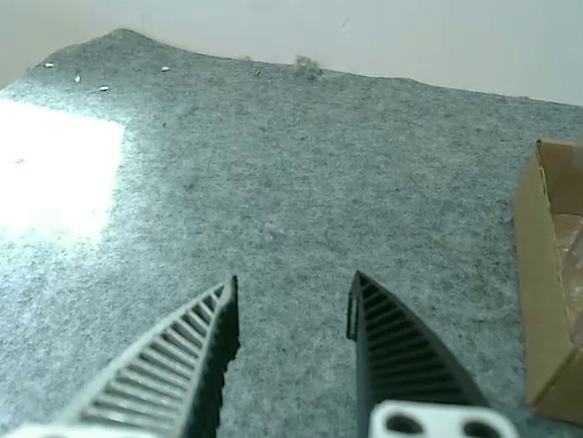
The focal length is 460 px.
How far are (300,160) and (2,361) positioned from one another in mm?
186

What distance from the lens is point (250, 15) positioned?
400mm

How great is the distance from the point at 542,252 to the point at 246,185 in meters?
0.157

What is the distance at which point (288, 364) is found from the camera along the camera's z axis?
199mm

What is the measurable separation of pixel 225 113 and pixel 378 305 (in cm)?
23.7

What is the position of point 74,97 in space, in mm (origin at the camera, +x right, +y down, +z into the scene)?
(-161, -90, 336)

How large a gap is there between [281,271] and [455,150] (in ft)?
0.469

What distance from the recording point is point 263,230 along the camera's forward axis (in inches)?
9.67

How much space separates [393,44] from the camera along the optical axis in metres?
0.400

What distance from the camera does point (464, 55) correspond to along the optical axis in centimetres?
39.7

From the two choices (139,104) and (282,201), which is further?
(139,104)

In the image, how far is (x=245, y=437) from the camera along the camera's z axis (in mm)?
181

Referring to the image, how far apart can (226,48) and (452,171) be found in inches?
10.01

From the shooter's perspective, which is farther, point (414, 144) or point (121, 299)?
point (414, 144)

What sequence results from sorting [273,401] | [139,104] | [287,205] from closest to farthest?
[273,401] → [287,205] → [139,104]

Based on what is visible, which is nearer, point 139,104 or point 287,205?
point 287,205

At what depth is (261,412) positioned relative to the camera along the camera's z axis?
0.187m

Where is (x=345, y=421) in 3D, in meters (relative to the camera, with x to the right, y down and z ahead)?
(0.021, 0.080, 0.183)

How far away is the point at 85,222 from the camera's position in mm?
257

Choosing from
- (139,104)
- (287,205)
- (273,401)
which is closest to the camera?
(273,401)

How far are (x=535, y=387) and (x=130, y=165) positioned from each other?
0.243 metres

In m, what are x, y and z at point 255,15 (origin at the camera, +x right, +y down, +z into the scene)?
(-0.032, -0.179, 0.399)

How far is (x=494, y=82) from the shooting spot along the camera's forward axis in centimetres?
40.5
